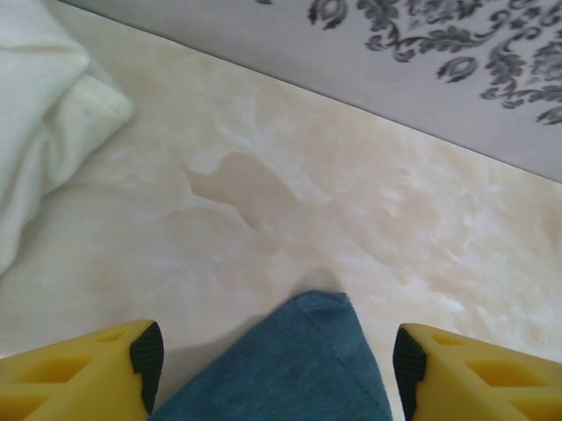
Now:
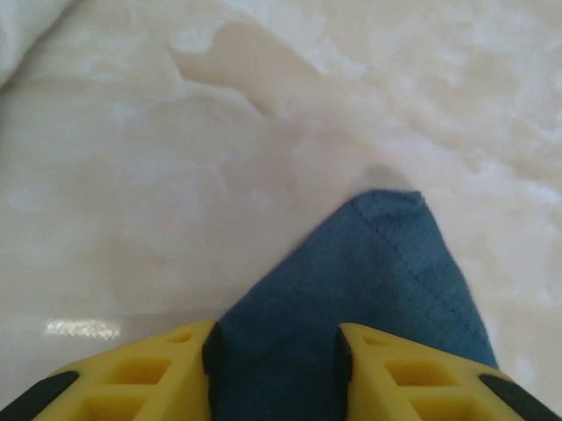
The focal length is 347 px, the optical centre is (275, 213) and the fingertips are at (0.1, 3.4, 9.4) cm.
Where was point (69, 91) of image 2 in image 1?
[104, 195]
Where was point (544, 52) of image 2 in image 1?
[458, 196]
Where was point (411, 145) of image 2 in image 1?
[359, 260]
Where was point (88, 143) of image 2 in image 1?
[113, 237]
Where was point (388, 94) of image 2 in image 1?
[346, 219]
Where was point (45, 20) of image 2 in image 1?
[97, 142]
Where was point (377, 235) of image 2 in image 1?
[313, 327]
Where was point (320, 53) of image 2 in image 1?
[298, 183]
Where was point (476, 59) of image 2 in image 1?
[410, 197]
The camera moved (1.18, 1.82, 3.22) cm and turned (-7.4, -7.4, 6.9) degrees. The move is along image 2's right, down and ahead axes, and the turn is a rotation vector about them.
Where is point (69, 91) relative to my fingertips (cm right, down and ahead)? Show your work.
In image 1: (104, 195)
Lens distortion: small
Without the rotation = (104, 195) rotated by (7.4, 7.4, -6.9) degrees = (152, 169)
Shift in x = 152 - 69 = 83 px
Pixels from centre = 152 - 275 = -123 px
Depth = (focal length * move right - pixels from centre * move ahead) / shift = (347 * 1.18 - (-123) * 3.22) / 83 = (409.46 - (-396.06)) / 83 = 805.52 / 83 = 9.7 cm
Right of the camera = (x - centre x) * depth / focal length = (69 - 275) * 9.7 / 347 = -5.8 cm
Down from the camera = (y - centre y) * depth / focal length = (91 - 213) * 9.7 / 347 = -3.4 cm
Offset = (right, down, depth) - fingertips = (-5.8, -3.4, 9.7) - (0.1, 3.4, 9.4) = (-5.9, -6.8, 0.3) cm
Between the fingers? no
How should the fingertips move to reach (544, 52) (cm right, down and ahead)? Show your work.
In image 1: (458, 196)
Lens distortion: small
Without the rotation = (458, 196) rotated by (7.4, 7.4, -6.9) degrees = (518, 120)
Shift in y = 120 - 52 = 68 px
Pixels from centre = 120 - 213 = -93 px
Depth = (focal length * move down - pixels from centre * move ahead) / shift = (347 * 1.82 - (-93) * 3.22) / 68 = (631.54 - (-299.46)) / 68 = 931 / 68 = 13.7 cm
Right of the camera: about 10.8 cm
Down from the camera: about -6.5 cm
Offset = (right, down, depth) - fingertips = (10.8, -6.5, 13.7) - (0.1, 3.4, 9.4) = (10.7, -9.9, 4.3) cm
Between the fingers? no
